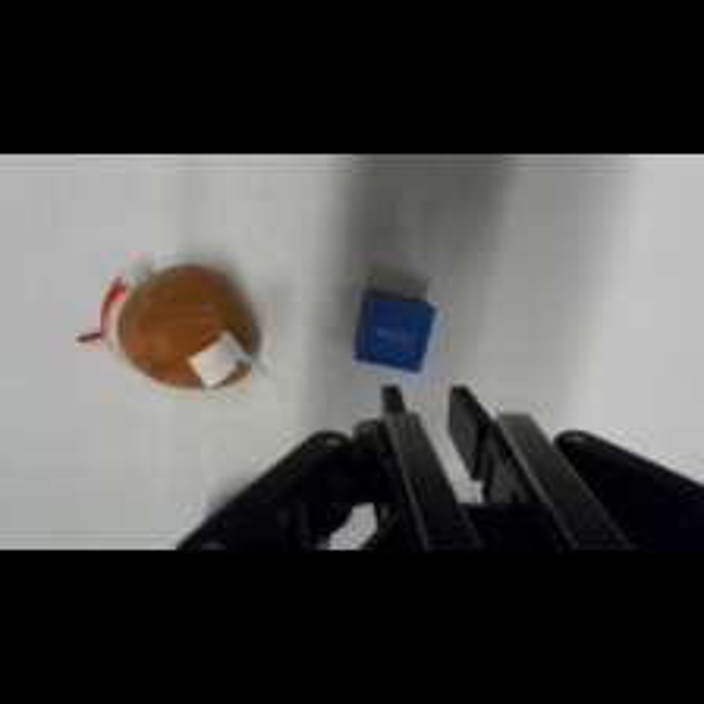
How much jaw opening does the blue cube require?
About 5 cm across.

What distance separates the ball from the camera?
It's roughly 27 cm from the lens.

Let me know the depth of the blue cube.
I'd estimate 30 cm.

